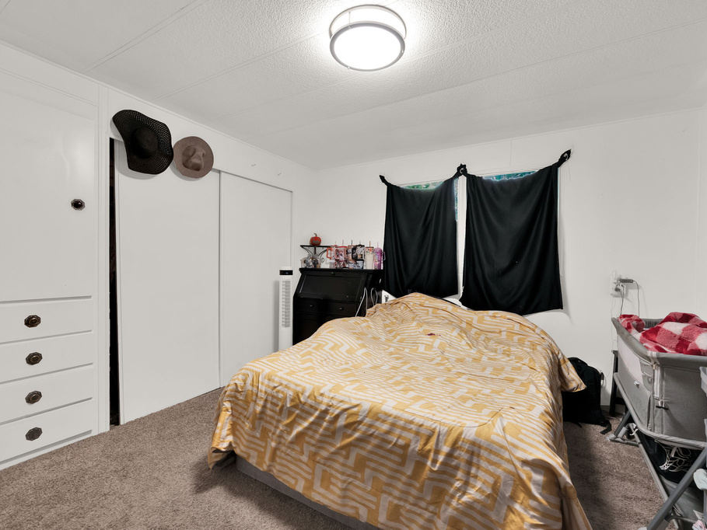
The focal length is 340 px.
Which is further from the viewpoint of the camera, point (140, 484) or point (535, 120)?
point (535, 120)

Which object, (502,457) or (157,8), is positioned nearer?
(502,457)

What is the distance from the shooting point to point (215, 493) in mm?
1747

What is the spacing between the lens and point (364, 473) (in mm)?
1389

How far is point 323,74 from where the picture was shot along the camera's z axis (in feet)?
6.94

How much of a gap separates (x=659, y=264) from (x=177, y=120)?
404cm

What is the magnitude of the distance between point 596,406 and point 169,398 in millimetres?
3368

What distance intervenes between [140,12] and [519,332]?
311 cm

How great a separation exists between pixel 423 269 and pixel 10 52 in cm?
337

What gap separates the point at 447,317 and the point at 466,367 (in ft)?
2.93

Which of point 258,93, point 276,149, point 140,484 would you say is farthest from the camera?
point 276,149

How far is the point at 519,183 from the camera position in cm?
306

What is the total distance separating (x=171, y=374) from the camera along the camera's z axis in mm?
2799

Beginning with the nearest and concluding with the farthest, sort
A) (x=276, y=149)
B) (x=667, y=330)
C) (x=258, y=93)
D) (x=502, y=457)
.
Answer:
(x=502, y=457) < (x=667, y=330) < (x=258, y=93) < (x=276, y=149)

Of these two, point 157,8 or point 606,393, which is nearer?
point 157,8

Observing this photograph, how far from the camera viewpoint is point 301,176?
164 inches

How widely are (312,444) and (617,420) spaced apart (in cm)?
247

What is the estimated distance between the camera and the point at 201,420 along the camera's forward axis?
8.44 ft

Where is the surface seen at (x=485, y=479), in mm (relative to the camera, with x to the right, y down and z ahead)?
(461, 749, 1172)

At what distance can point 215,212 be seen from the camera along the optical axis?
3.12 m

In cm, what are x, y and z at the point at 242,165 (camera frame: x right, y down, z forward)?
(-111, -99, 336)

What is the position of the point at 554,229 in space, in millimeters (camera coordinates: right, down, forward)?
(1760, -310, 2937)

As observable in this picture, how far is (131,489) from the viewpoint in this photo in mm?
1776
